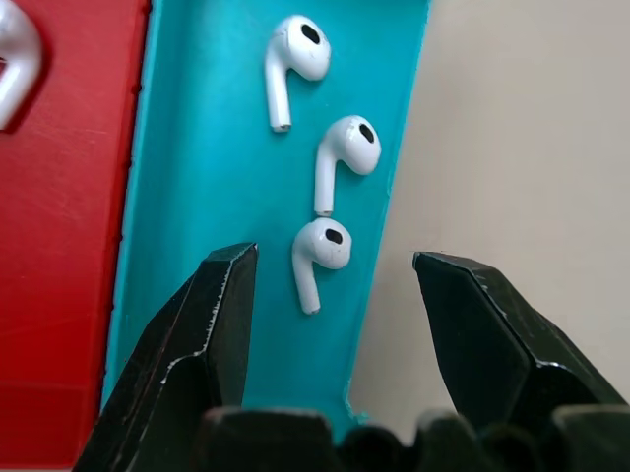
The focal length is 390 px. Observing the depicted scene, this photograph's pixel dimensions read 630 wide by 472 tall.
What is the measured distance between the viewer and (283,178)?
11.5 centimetres

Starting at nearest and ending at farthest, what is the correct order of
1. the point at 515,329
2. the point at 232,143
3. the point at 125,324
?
the point at 515,329 < the point at 125,324 < the point at 232,143

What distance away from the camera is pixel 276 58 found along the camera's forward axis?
10.6 centimetres

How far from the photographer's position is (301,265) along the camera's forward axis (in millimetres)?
116

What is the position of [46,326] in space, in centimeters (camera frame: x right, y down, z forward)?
(-7.2, 2.5, 10.6)

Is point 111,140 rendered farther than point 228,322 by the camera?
Yes

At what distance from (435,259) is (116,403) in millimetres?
73

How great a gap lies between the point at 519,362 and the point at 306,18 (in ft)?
0.331

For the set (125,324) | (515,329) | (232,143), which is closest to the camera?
(515,329)

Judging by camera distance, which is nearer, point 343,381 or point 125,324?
point 125,324

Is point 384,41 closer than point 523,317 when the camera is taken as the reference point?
No

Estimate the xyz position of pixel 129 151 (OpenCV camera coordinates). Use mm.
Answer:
(-49, -22, 105)

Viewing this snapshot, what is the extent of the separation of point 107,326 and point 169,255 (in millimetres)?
27

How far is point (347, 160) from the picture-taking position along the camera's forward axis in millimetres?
112

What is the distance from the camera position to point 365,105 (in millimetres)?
117

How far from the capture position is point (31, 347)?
0.347 ft

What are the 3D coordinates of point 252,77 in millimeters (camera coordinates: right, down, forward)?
(-16, -45, 111)

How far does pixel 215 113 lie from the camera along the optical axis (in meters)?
0.109

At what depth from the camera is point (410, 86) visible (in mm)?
120

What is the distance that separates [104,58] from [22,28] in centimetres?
1.7

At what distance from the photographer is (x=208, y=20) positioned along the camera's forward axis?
10.6cm

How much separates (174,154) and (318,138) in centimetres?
4.1

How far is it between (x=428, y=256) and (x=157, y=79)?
78 millimetres
